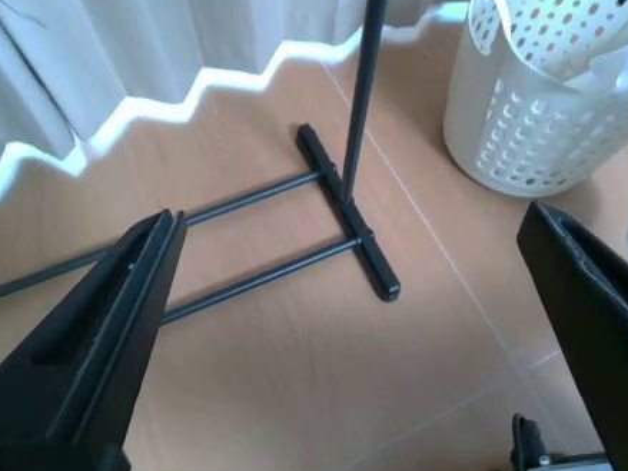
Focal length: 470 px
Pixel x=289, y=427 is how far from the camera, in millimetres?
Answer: Around 760 millimetres.
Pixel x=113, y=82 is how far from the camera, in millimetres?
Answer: Around 964 millimetres.
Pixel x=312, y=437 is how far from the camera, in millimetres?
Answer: Around 753 millimetres.
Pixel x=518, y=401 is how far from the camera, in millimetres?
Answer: Around 781 millimetres.
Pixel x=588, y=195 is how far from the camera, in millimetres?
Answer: Around 975 millimetres.
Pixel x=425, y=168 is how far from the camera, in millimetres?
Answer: Around 998 millimetres.
